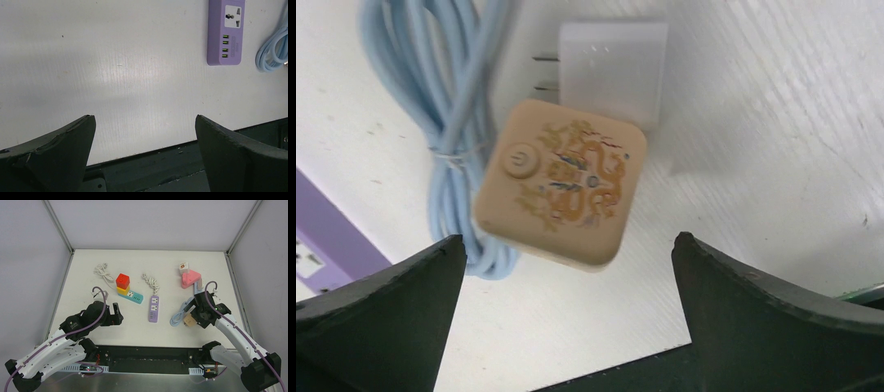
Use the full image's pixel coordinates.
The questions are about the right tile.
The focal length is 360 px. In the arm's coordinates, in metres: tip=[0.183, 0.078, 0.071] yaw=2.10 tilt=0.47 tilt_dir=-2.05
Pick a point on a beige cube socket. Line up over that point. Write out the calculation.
Beige cube socket: at (560, 180)
Going straight down, the gripper lands at: (568, 234)
Offset right in the image ≈ -0.003 m
Offset up in the image ≈ 0.025 m
Image right, in the arm's axes = (cos(yaw), sin(yaw)) = (cos(2.10), sin(2.10)) = (-0.505, 0.863)
Image up, in the arm's axes = (-sin(yaw), cos(yaw)) = (-0.863, -0.505)
Move = offset right · image right + offset up · image up = -0.003 · (-0.505, 0.863) + 0.025 · (-0.863, -0.505) = (-0.020, -0.015) m
Goal = tip + move = (0.183, 0.078) + (-0.020, -0.015) = (0.163, 0.063) m
Length of the move = √((-0.020)² + (-0.015)²) = 0.025 m
Lined up already (within 0.02 m)? 0.025 ≥ 0.02, so no
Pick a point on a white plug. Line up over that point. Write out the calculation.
White plug: at (613, 70)
Going straight down, the gripper lands at: (568, 234)
Offset right in the image ≈ 0.009 m
Offset up in the image ≈ 0.059 m
Image right, in the arm's axes = (cos(yaw), sin(yaw)) = (cos(2.10), sin(2.10)) = (-0.505, 0.863)
Image up, in the arm's axes = (-sin(yaw), cos(yaw)) = (-0.863, -0.505)
Move = offset right · image right + offset up · image up = 0.009 · (-0.505, 0.863) + 0.059 · (-0.863, -0.505) = (-0.055, -0.022) m
Goal = tip + move = (0.183, 0.078) + (-0.055, -0.022) = (0.128, 0.056) m
Length of the move = √((-0.055)² + (-0.022)²) = 0.059 m
Lined up already (within 0.02 m)? 0.059 ≥ 0.02, so no
